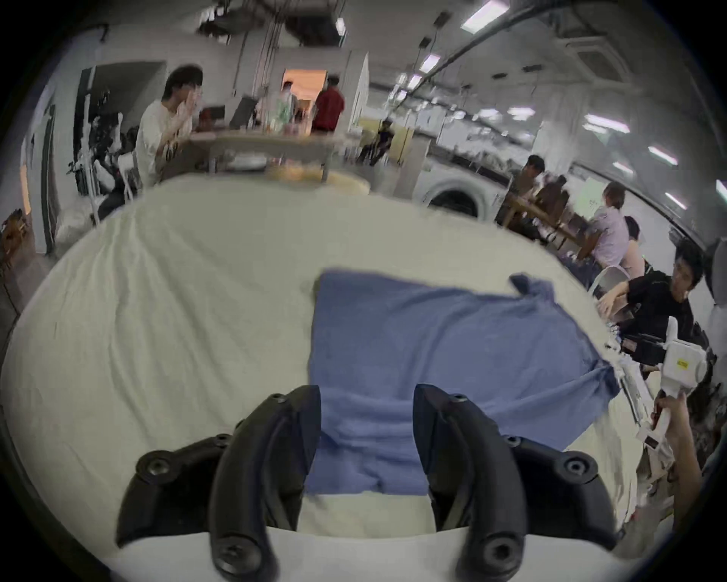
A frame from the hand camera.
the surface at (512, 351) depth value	296 millimetres
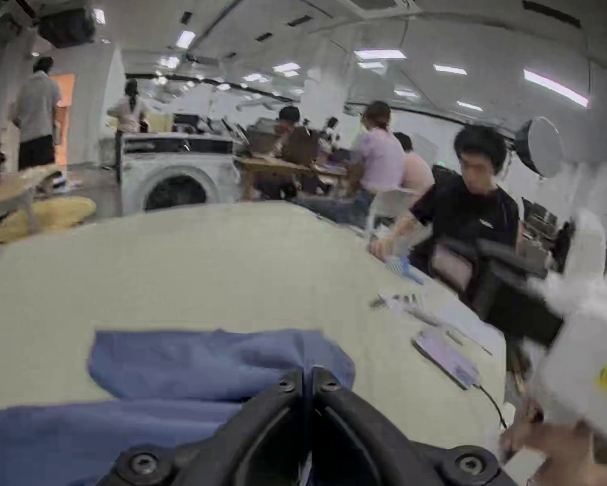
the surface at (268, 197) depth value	2132 millimetres
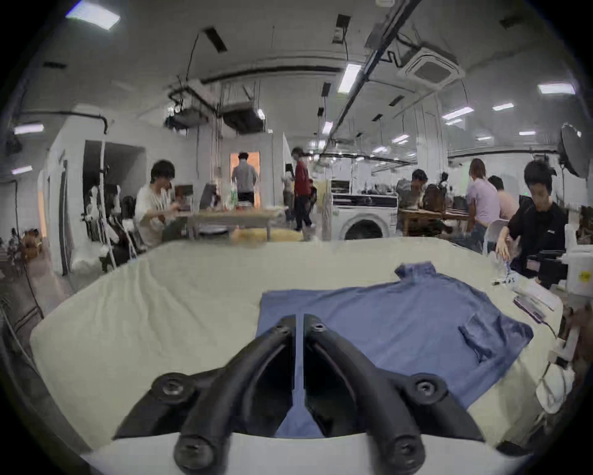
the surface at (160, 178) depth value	1156 millimetres
